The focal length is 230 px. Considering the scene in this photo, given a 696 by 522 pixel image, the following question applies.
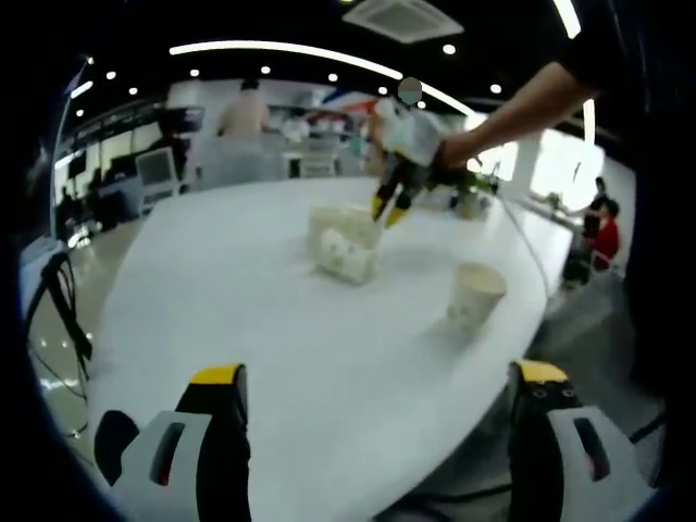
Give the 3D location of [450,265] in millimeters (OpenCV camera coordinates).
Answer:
(176, -2, 481)

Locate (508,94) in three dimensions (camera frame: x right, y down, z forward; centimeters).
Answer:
(293.5, -364.6, 319.0)

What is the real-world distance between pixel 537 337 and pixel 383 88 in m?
6.574

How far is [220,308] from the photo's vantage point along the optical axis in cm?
27.5

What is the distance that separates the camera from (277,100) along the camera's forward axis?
376.2 centimetres

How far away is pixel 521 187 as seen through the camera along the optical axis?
4237 mm

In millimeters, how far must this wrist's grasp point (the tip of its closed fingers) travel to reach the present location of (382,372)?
132

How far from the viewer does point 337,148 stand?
9.120 feet

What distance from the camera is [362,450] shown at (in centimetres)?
15.6

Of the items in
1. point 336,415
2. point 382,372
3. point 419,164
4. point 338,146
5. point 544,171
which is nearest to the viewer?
point 336,415

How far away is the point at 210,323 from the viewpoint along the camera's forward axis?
0.248 m

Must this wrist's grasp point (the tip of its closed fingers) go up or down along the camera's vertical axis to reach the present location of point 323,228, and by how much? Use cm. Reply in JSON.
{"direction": "up", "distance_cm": 11.6}

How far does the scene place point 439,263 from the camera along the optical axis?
1.594 ft

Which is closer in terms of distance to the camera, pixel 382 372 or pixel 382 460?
pixel 382 460

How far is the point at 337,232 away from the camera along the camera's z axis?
1.261 feet

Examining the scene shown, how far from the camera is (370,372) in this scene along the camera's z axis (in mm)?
235

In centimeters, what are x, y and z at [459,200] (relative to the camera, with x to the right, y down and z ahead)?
(36.6, -26.9, 86.7)

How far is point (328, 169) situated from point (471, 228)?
259.0 centimetres

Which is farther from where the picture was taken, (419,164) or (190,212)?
(190,212)

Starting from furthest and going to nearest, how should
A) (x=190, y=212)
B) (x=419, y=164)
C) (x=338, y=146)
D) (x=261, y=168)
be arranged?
1. (x=338, y=146)
2. (x=261, y=168)
3. (x=190, y=212)
4. (x=419, y=164)

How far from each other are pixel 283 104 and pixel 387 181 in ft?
17.094

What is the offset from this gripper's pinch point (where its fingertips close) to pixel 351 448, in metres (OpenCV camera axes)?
(-0.013, 0.109, 0.032)

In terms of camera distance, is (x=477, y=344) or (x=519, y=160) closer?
(x=477, y=344)

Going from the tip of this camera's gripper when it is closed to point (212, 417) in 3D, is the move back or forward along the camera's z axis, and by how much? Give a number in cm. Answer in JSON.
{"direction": "back", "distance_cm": 6.8}

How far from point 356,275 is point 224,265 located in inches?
9.66

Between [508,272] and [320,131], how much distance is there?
533.7 centimetres

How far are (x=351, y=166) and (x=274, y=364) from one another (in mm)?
2789
